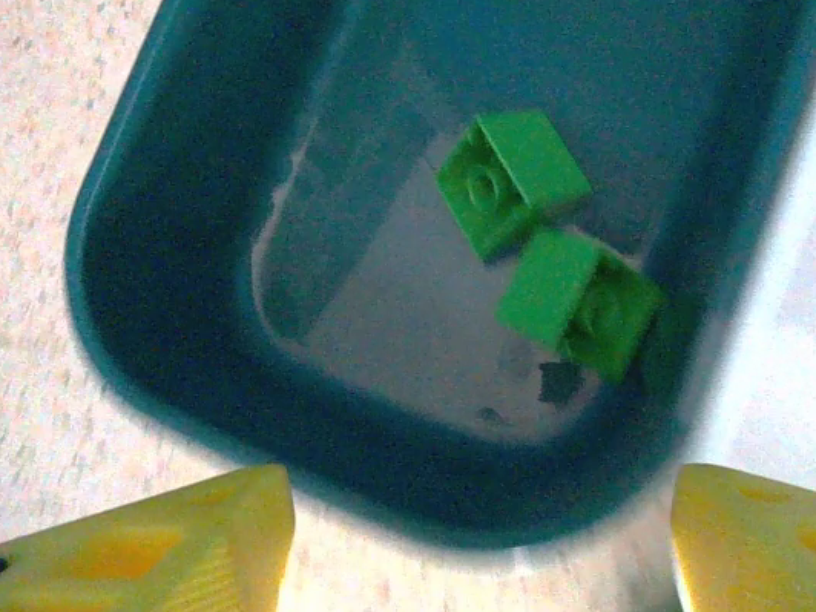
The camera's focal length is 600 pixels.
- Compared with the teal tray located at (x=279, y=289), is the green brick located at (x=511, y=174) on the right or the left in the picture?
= right
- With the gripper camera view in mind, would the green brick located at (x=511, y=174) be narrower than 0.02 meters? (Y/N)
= N
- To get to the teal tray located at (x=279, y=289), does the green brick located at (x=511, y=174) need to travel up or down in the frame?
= down
